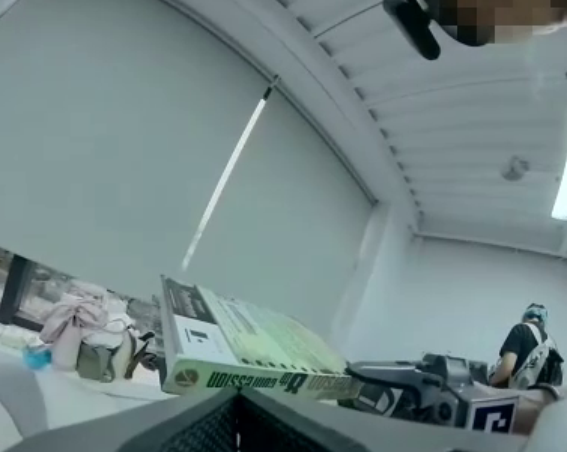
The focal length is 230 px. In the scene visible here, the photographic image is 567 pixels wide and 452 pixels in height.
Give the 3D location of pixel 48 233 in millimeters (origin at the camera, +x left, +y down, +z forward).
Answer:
(1056, -27, 720)

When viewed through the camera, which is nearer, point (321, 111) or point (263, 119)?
point (263, 119)

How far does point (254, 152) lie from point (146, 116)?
0.73 metres

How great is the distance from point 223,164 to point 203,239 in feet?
1.60

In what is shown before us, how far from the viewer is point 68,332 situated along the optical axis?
60.7 centimetres

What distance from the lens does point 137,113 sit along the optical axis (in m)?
1.04

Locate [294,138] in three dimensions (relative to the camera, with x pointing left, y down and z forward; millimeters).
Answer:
(-94, -696, 1845)

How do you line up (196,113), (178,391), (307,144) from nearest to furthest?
1. (178,391)
2. (196,113)
3. (307,144)

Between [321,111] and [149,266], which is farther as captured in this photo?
[321,111]

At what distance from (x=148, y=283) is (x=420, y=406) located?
122.9cm

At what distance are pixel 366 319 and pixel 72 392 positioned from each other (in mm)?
2660

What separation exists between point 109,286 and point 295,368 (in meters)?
1.14

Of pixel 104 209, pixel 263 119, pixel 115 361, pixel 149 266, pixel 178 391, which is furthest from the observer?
pixel 263 119

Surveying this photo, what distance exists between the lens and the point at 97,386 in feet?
2.10

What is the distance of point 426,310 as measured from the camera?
109.28 inches

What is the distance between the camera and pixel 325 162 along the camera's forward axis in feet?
7.01

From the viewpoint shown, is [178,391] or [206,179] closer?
[178,391]

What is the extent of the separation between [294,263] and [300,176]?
703 millimetres

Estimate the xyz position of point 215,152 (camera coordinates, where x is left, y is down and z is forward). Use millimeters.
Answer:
(398, -463, 1362)

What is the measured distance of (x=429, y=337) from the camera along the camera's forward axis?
2558 millimetres

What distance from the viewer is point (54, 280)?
0.93 m

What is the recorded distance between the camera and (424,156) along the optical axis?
7.808ft

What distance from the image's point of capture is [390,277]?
284.0 centimetres
